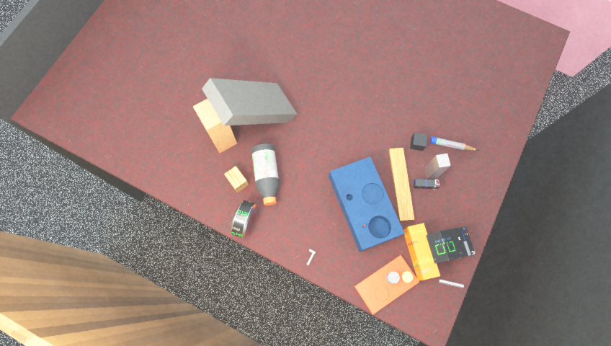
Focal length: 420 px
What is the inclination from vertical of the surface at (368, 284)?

Around 90°

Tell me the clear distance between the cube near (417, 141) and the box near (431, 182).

Around 8 centimetres

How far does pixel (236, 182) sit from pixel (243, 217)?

Around 11 centimetres

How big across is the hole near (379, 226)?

Around 5 centimetres

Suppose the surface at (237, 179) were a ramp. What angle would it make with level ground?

Around 0°

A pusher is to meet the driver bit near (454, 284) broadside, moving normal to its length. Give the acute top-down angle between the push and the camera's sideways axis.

Around 80°

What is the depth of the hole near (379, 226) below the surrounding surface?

Around 3 centimetres

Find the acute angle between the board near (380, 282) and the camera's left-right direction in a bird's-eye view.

Around 33°

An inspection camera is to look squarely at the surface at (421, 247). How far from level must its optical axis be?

Around 90°

